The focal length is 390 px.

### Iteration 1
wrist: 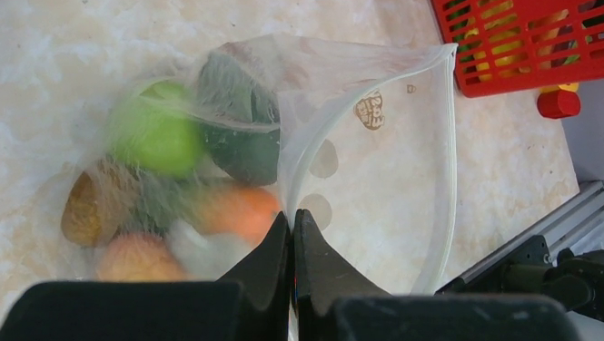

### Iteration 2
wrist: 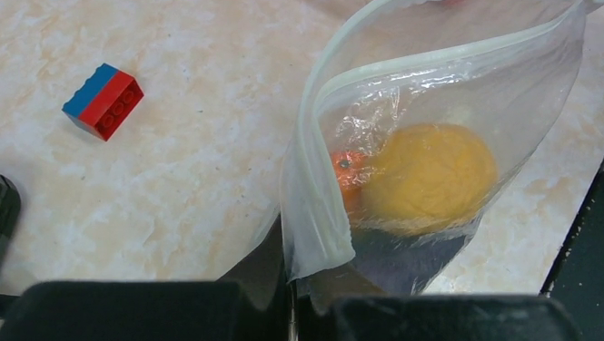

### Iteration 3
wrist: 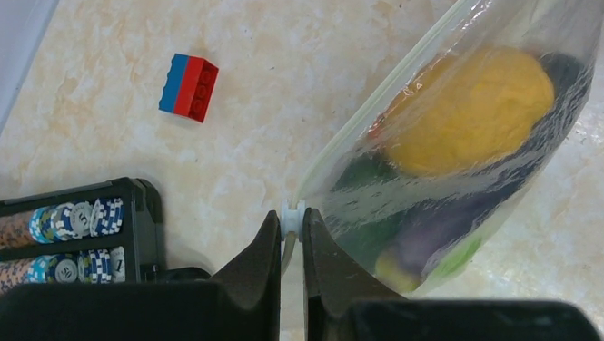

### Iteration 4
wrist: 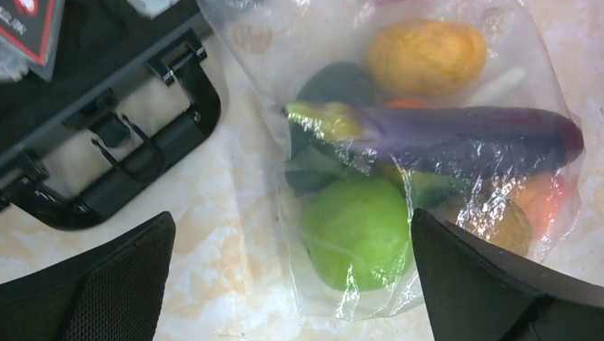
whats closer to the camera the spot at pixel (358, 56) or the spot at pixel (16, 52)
Going with the spot at pixel (16, 52).
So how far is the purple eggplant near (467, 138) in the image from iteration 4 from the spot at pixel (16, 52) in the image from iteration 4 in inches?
The distance is about 10.6 inches.
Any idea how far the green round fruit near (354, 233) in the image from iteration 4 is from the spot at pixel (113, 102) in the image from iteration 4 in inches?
Best guess: 6.7 inches.
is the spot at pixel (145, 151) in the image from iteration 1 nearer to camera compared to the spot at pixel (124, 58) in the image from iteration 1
Yes.
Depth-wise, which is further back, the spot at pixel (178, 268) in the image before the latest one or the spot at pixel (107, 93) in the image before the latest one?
The spot at pixel (107, 93) in the image before the latest one is deeper.
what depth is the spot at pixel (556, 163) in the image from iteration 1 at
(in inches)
The spot at pixel (556, 163) in the image from iteration 1 sits about 25.2 inches away.
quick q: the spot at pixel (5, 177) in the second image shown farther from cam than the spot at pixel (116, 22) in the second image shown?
No.
